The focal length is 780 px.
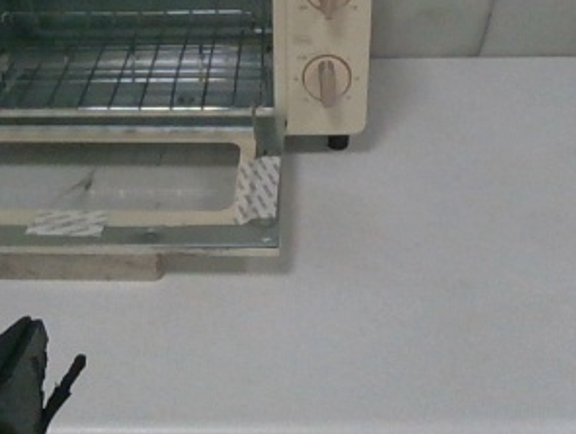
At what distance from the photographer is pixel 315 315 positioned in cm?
49.2

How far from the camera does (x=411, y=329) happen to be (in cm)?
48.4

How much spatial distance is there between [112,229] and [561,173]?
370 millimetres

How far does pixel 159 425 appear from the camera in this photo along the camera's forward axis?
41.8 cm

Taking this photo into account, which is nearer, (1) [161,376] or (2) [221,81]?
(1) [161,376]

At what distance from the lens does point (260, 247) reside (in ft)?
1.600

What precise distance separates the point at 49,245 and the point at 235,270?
0.122 meters

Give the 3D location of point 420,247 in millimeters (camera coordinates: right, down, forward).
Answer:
(93, 20, 554)

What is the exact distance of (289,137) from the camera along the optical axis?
669 mm

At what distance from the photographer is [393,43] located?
0.772 metres

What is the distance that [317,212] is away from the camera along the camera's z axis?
58.9 cm

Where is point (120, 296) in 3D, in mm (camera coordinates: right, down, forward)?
(-108, 50, 505)

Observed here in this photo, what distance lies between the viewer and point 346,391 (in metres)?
0.441

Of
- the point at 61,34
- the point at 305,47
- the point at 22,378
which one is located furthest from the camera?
the point at 61,34

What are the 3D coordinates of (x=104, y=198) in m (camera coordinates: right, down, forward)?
(-0.132, -0.014, 0.559)

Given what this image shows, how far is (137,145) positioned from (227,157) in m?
0.075

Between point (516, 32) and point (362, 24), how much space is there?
26.3cm

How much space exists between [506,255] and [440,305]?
7.6 centimetres

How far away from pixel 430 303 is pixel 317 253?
0.087 metres

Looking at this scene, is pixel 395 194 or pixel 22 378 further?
pixel 395 194

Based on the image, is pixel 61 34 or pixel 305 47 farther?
pixel 61 34

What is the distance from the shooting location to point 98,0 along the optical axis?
731mm

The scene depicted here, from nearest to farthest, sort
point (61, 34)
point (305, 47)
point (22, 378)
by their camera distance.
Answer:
1. point (22, 378)
2. point (305, 47)
3. point (61, 34)
